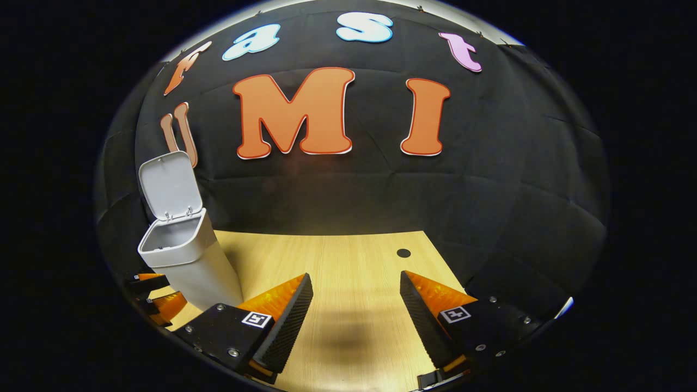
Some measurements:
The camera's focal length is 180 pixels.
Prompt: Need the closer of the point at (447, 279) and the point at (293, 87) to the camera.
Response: point at (293, 87)

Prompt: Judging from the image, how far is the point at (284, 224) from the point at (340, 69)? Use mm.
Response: 656

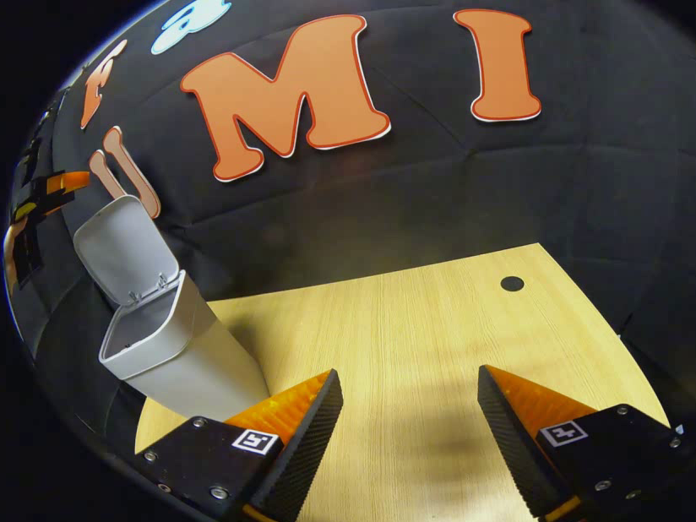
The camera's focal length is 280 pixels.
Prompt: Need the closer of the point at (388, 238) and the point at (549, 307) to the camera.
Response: point at (549, 307)

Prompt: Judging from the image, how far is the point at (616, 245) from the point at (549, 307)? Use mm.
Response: 438

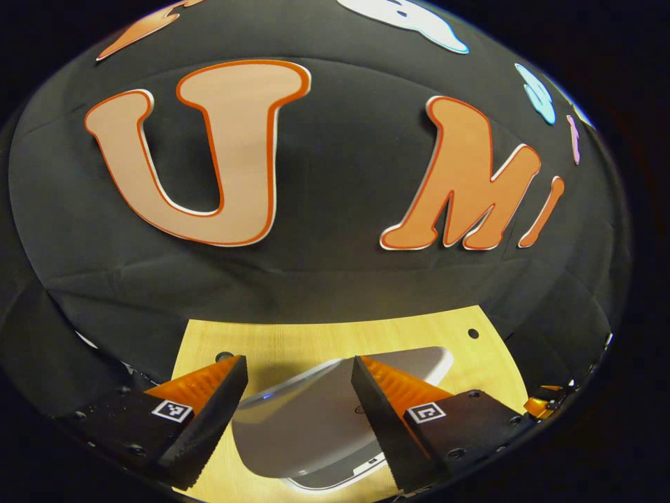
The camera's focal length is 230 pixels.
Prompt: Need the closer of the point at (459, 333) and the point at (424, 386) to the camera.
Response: point at (424, 386)

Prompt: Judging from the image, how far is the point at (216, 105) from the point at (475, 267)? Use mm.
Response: 704

